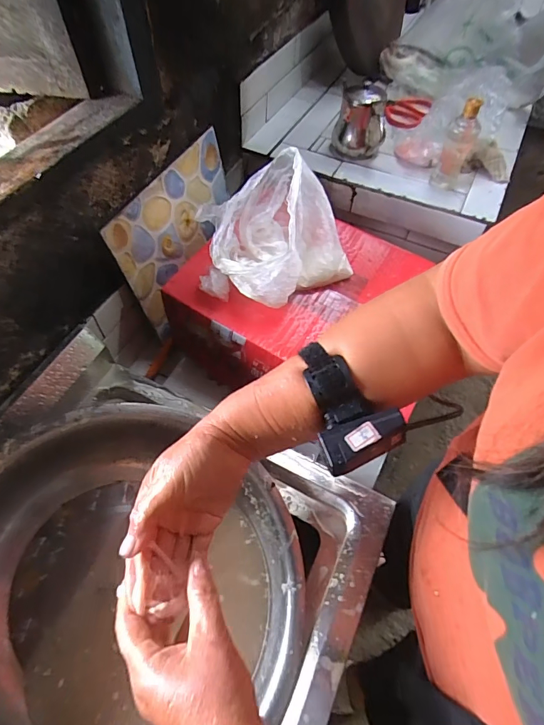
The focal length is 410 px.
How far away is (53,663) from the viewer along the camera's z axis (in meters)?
0.483

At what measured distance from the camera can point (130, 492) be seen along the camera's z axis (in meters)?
0.574

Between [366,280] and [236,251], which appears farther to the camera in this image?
[366,280]

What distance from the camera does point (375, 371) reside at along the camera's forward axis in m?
0.336

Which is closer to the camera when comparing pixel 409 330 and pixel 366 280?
pixel 409 330

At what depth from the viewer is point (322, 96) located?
94.2 centimetres

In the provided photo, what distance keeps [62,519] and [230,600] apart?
0.777 ft

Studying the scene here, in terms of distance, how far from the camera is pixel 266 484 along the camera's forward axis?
0.521 metres

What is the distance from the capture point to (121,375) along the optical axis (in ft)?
2.092

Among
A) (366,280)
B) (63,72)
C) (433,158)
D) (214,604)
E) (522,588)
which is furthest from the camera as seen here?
(433,158)

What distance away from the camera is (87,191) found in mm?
511

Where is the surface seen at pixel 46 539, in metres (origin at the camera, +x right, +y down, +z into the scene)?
(-0.286, 0.224, 0.527)

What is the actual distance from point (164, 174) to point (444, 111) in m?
0.535

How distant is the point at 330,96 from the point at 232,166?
351 mm

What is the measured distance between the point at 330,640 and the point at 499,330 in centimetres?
39.7

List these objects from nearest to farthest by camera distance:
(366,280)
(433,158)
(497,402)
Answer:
(497,402), (366,280), (433,158)

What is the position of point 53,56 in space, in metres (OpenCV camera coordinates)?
(-0.277, -0.388, 0.494)

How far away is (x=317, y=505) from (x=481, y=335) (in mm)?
345

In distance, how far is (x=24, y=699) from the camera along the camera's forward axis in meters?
0.458

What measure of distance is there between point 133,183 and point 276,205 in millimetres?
212

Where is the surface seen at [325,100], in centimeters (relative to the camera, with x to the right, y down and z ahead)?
(12.4, -61.4, 93.8)

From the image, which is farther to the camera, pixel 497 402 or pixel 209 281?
pixel 209 281

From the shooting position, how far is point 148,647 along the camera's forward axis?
0.973 ft
